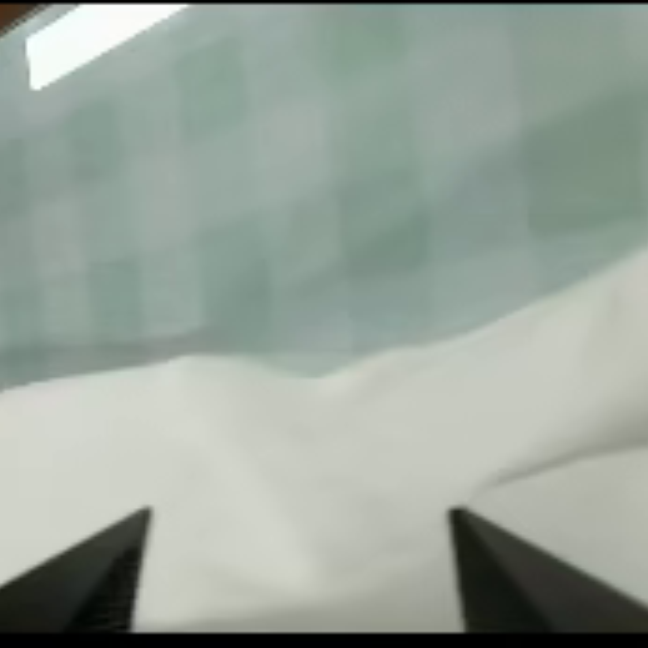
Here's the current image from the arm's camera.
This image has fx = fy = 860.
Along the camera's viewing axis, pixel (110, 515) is 423 mm out.
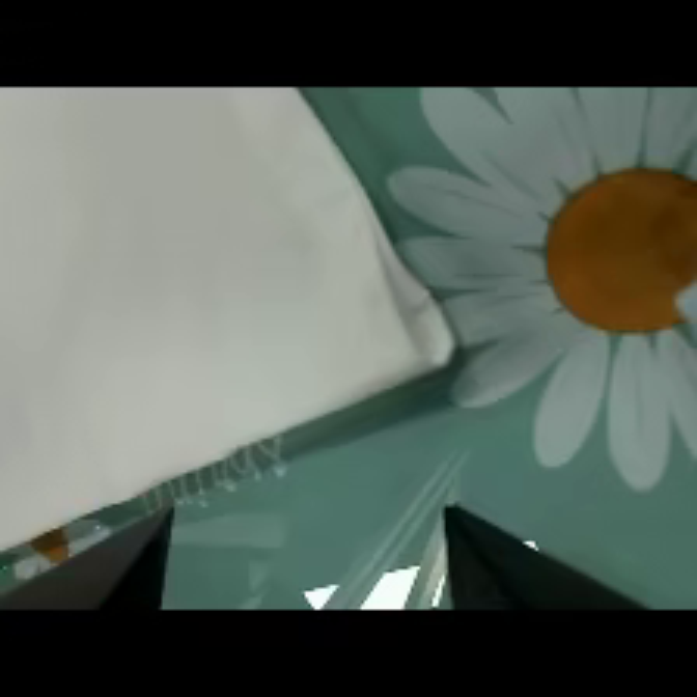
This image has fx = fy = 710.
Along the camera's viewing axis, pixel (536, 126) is 173 mm out.
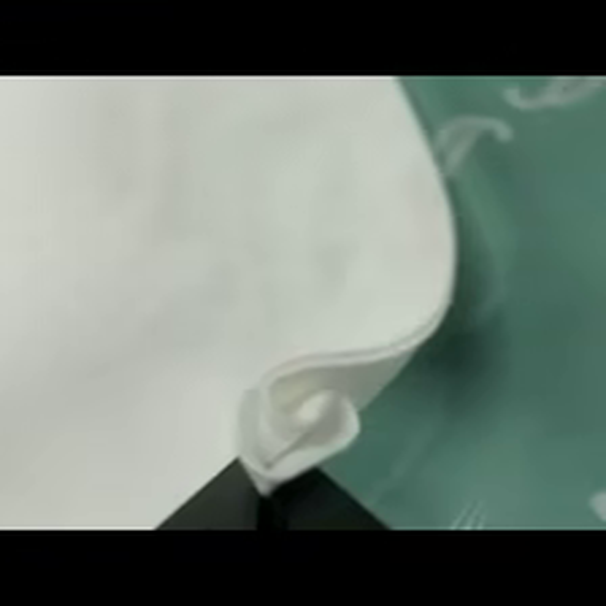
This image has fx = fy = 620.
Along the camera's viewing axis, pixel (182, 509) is 141 mm out.
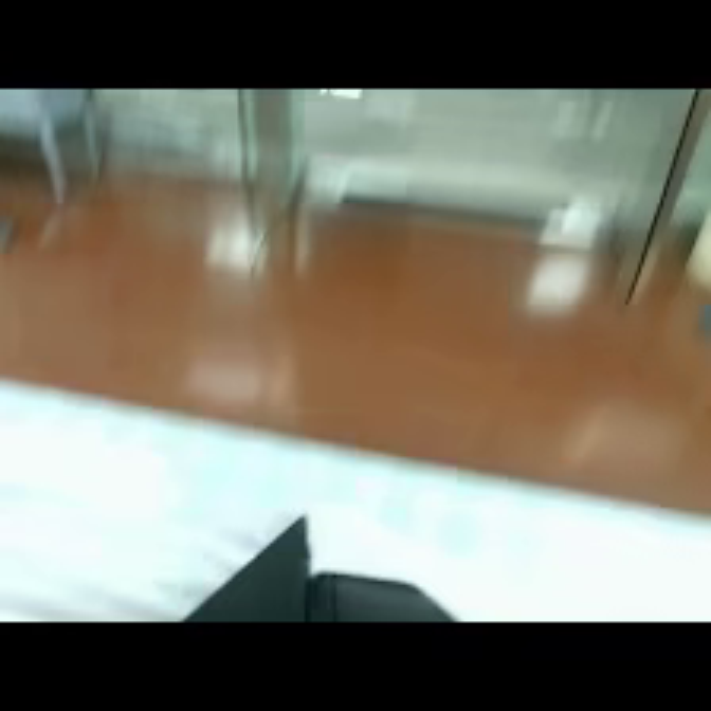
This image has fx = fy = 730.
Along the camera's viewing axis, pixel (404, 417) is 911 mm out.
